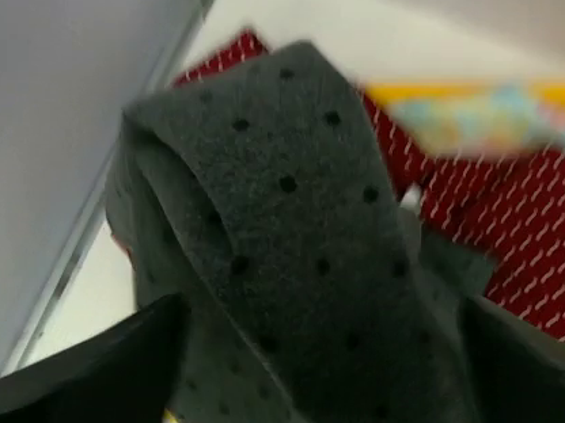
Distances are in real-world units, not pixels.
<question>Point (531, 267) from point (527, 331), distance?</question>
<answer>25.5 cm</answer>
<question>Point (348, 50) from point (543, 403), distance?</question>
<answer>45.1 cm</answer>
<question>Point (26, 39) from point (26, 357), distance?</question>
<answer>26.0 cm</answer>
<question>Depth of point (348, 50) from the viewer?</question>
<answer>50.1 cm</answer>
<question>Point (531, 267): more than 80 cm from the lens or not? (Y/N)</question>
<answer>N</answer>
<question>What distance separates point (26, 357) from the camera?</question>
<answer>46.2 cm</answer>
